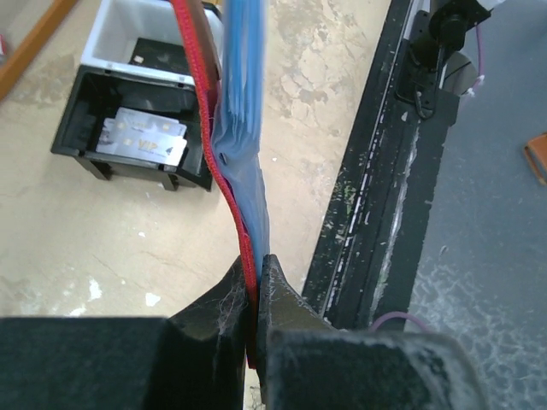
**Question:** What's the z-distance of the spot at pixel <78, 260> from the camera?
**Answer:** It's 41.6 cm away.

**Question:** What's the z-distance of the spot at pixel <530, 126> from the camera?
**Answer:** It's 57.2 cm away.

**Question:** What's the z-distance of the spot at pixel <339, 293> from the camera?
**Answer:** It's 45.4 cm away.

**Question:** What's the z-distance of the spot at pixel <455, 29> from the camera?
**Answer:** It's 46.0 cm away.

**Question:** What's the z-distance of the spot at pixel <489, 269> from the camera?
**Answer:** It's 49.1 cm away.

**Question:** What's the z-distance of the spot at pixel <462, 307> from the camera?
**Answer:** It's 47.0 cm away.

